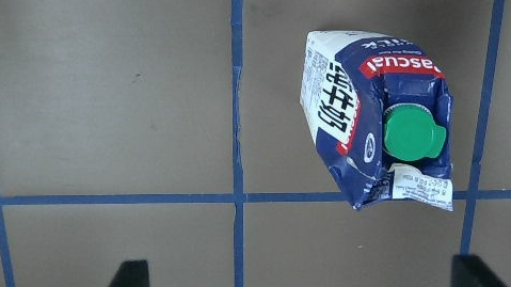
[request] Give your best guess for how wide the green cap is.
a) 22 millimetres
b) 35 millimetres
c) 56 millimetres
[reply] b) 35 millimetres
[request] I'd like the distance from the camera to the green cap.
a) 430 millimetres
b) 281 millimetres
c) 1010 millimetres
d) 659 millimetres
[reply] b) 281 millimetres
